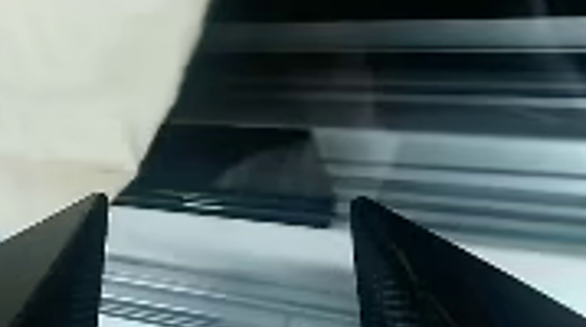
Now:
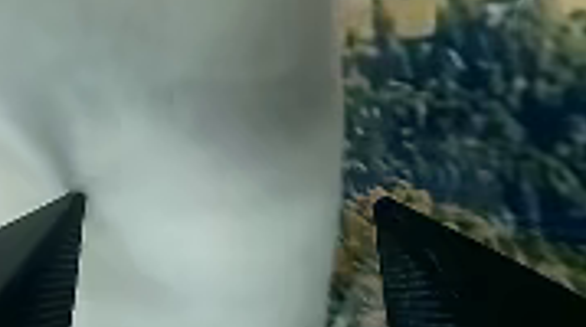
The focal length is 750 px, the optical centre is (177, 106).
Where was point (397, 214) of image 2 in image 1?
on the gripper
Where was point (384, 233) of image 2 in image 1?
on the gripper
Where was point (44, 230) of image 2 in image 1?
on the gripper
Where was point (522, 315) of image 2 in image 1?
on the gripper
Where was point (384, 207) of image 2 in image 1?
on the gripper
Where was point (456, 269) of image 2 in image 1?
on the gripper
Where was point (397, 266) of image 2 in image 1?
on the gripper
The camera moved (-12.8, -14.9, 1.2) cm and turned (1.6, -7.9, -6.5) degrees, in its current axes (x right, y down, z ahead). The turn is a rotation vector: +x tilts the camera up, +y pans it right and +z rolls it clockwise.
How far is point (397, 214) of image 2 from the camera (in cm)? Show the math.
In image 1: it moves with the camera, so can't triangulate
Depth: about 15.2 cm
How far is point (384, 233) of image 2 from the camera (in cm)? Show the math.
In image 1: it moves with the camera, so can't triangulate
Depth: about 15.8 cm
